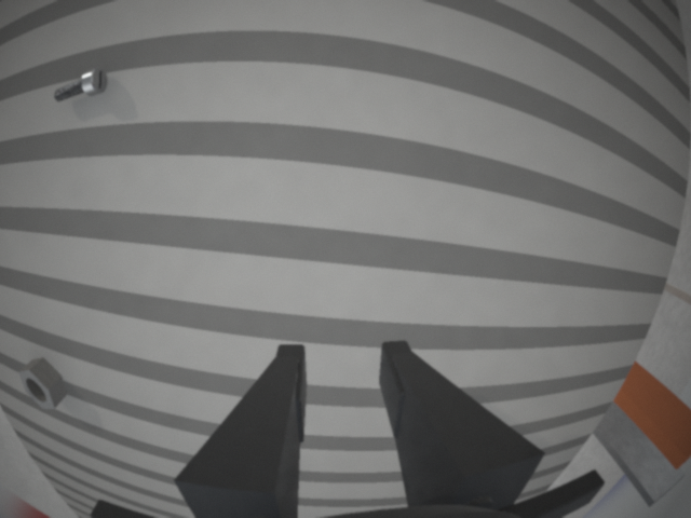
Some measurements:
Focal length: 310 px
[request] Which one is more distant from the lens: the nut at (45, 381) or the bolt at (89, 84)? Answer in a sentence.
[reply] The nut sits farther back.
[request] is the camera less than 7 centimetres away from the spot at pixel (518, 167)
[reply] no
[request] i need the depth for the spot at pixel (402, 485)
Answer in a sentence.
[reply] Its depth is about 22.0 centimetres.
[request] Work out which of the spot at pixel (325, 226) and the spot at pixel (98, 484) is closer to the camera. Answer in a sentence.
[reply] The spot at pixel (325, 226) is nearer the lens.
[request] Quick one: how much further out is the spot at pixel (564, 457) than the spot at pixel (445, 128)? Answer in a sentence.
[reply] The spot at pixel (564, 457) sits 10.9 centimetres further back.
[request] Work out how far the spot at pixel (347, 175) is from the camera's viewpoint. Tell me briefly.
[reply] 14.2 centimetres, roughly.
